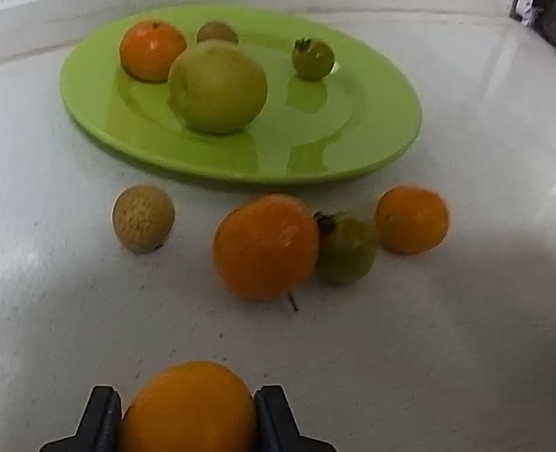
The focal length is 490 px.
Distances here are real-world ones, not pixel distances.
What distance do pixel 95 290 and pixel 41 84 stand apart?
18.4cm

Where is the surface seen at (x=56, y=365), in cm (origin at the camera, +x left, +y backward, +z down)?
(7.9, -16.0, 5.0)

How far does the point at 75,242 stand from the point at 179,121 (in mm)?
98

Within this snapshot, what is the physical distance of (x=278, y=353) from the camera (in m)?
0.18

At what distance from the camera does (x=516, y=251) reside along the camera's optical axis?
25.1 cm

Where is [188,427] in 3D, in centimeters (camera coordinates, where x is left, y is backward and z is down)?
(1.8, -9.5, 4.2)

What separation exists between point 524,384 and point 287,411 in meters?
0.14

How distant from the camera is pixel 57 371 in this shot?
15.9 centimetres

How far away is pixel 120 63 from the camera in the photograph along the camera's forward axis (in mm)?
295

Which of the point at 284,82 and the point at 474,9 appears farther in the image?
the point at 474,9

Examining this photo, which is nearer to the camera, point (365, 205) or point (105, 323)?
point (105, 323)

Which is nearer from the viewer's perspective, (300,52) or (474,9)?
(300,52)

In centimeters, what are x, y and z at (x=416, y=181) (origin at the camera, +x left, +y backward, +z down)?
(-8.1, -27.7, -2.7)

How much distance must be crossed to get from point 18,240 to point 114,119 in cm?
8.3

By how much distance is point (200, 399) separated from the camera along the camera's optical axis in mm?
101

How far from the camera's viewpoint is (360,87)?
324 mm

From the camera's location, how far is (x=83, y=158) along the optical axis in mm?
245

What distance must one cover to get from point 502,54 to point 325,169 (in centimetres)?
38.3

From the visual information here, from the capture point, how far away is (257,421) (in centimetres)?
10.4

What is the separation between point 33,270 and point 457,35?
0.49 meters

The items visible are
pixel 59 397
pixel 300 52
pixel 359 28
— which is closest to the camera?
pixel 59 397

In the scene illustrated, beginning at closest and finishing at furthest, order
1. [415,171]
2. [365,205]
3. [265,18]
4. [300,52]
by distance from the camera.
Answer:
[365,205], [415,171], [300,52], [265,18]

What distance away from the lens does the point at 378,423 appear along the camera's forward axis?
168 millimetres
